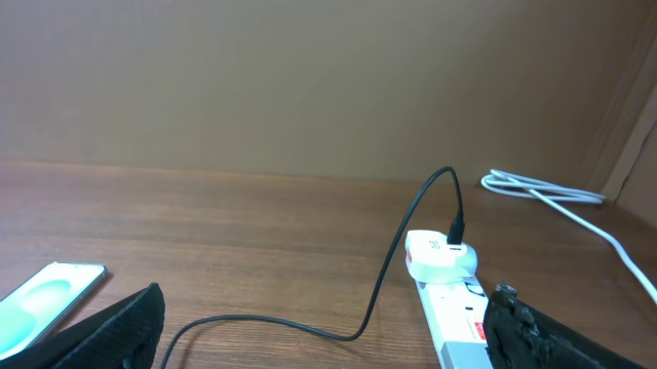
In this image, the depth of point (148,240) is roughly forty-three centimetres.
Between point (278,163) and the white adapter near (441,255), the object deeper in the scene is point (278,163).
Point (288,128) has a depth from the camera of sixty-one centimetres.
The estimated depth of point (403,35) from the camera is fifty-four centimetres.
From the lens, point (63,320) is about thirty-one centimetres away.
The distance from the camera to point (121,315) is seven centimetres.
